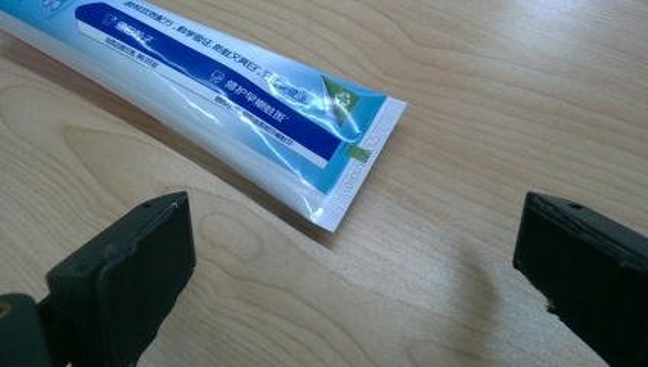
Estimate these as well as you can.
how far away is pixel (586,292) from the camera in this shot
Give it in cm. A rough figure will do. 7 centimetres
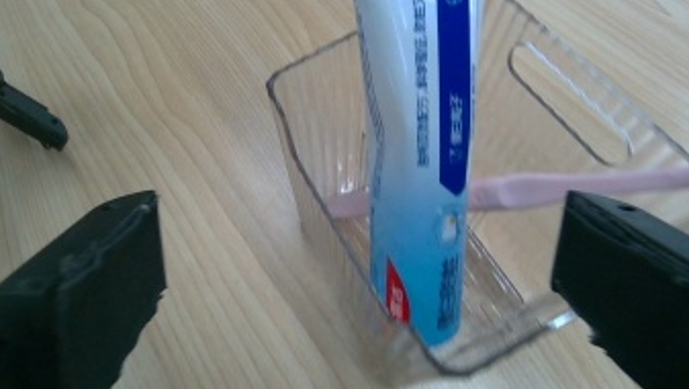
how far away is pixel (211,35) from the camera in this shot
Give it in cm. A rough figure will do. 31 centimetres
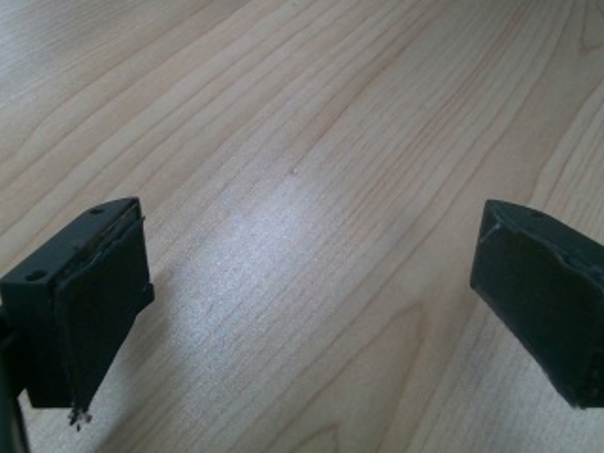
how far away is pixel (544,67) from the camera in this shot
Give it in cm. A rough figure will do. 17 centimetres
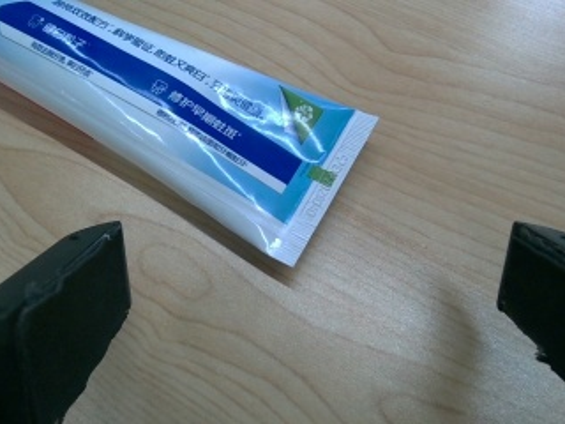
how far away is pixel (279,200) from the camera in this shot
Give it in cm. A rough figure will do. 11 centimetres
